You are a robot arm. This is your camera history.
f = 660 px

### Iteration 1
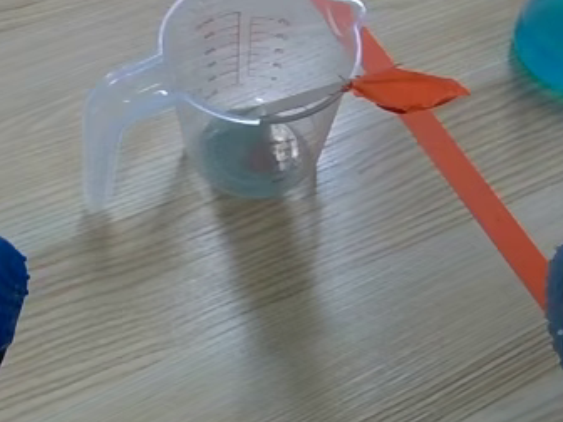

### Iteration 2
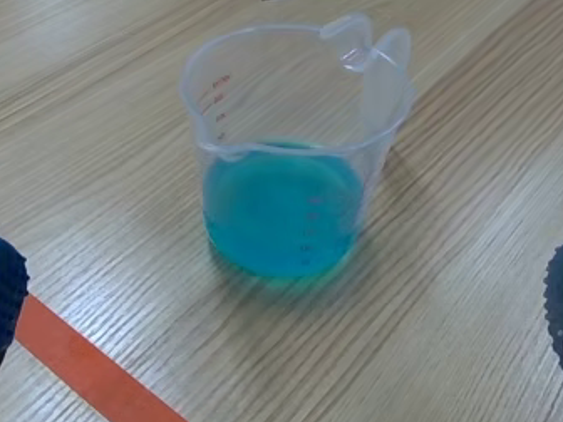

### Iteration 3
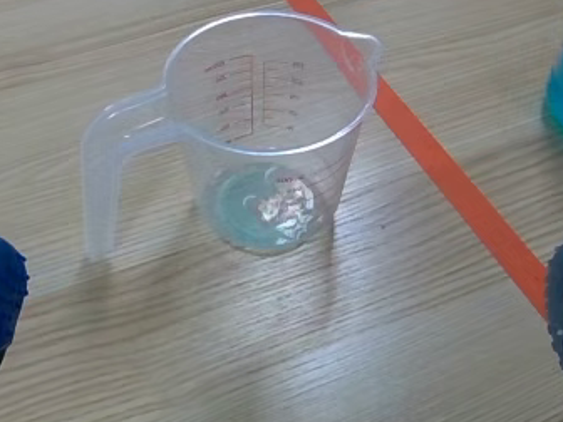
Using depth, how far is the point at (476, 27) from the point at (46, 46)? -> 11.8 in
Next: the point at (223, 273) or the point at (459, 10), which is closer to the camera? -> The point at (223, 273)
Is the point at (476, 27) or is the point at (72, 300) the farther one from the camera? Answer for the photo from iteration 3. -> The point at (476, 27)
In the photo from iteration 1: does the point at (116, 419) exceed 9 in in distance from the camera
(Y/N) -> Y
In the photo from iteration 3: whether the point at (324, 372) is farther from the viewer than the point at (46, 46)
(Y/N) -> N
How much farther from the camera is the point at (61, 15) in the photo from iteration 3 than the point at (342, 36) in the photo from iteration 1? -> 5.7 in
